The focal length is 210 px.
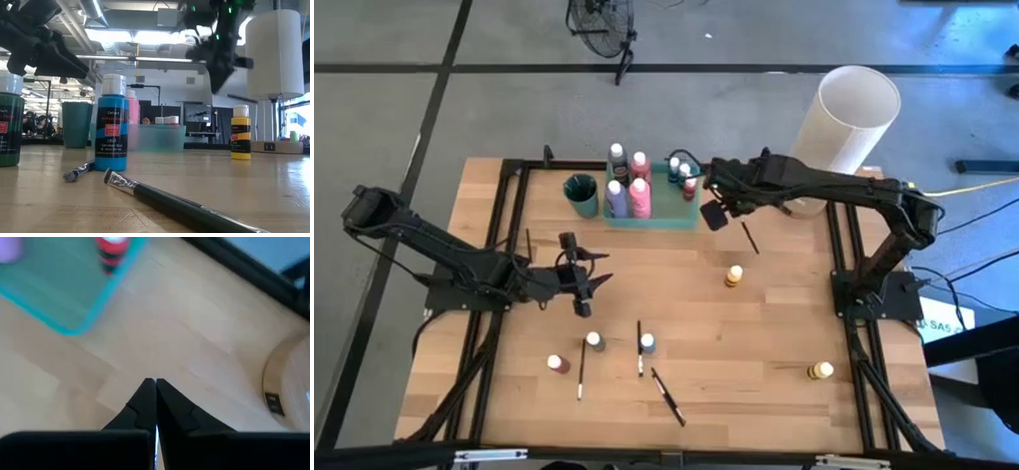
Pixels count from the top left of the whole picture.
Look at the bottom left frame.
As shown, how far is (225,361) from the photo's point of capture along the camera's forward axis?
0.941ft

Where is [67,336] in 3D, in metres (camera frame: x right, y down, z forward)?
(-0.109, -0.021, 0.253)

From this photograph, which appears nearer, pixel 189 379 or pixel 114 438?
pixel 114 438

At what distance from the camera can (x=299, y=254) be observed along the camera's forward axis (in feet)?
1.016

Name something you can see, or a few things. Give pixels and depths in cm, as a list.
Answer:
- red bottle (108,248): 19.6 cm

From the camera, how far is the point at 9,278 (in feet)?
0.797

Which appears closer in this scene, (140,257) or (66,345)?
(66,345)

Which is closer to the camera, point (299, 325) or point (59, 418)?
point (59, 418)

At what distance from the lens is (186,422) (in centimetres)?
6.5

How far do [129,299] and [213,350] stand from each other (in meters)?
0.129

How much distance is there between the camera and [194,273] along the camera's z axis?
11.18 inches

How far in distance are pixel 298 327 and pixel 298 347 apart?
0.163ft

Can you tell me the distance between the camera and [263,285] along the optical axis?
293 millimetres

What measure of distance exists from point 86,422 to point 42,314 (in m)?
0.144

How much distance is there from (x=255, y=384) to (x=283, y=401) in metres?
0.038

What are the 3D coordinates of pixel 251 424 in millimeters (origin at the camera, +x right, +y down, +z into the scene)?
(128, 95, 290)

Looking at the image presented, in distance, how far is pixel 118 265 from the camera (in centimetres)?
23.5

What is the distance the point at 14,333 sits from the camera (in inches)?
9.52
